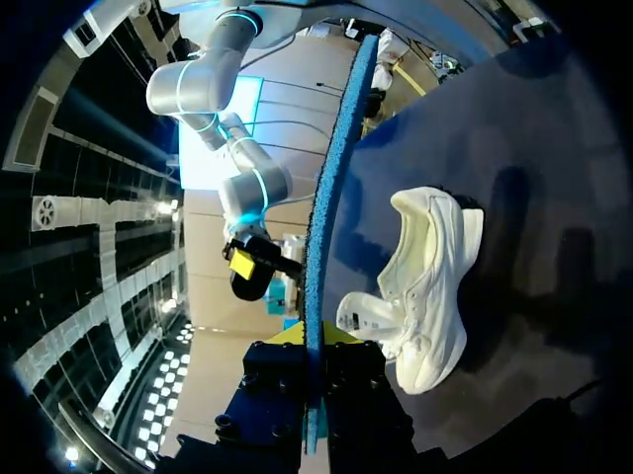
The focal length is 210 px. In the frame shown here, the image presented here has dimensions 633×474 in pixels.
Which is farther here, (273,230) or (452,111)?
(273,230)

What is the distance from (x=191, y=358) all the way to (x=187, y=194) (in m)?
2.015

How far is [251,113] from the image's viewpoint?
1.357 m

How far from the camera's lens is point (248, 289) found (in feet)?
1.151

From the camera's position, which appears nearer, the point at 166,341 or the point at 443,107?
the point at 443,107

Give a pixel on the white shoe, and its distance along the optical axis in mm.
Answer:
(425, 285), 191 mm

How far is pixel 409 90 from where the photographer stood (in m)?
1.351

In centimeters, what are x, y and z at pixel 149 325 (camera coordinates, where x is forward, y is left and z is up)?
(443.6, 495.2, -251.1)

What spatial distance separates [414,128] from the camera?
34.7cm

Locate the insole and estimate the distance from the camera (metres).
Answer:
(330, 197), 0.070 metres

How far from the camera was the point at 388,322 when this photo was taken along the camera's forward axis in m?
0.239

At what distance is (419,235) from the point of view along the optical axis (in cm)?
26.0

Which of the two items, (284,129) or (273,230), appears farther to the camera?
(273,230)

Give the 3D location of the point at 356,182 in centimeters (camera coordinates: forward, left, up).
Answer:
(60.4, -12.5, 18.0)

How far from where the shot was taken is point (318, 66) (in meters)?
1.856

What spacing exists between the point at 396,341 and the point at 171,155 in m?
6.159

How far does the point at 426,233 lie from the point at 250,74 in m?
2.551

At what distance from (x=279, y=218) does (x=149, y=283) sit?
4.882 m

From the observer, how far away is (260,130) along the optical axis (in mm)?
1912
